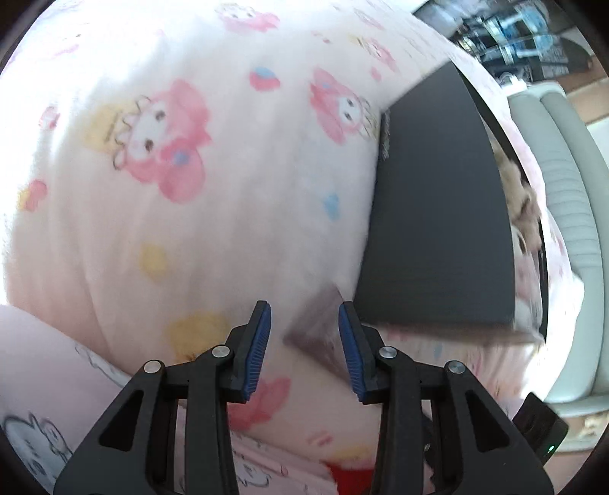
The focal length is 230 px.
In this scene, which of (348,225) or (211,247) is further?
(348,225)

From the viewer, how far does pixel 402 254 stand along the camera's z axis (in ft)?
0.444

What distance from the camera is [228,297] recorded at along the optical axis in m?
0.120

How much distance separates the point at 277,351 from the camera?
129 mm

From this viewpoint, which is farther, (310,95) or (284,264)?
(310,95)

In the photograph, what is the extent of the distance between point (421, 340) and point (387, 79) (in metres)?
0.305

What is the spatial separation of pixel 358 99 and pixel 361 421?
290 mm

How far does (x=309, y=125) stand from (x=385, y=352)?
0.155 metres

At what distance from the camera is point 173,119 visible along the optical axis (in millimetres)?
111

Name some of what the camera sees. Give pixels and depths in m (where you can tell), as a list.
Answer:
- black box (437, 213)
- tube (315, 335): 0.140 m
- pink blanket (190, 190): 0.114 m

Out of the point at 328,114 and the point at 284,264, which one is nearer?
the point at 284,264

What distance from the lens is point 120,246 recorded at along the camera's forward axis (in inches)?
3.69

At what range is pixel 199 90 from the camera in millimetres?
120

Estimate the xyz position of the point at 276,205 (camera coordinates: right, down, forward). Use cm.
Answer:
(-1.6, -2.6, 13.8)

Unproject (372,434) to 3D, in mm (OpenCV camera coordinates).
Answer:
(62, 163, 150)

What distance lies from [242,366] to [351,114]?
205mm

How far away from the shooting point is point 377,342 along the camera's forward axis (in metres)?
0.084

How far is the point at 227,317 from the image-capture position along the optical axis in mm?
118
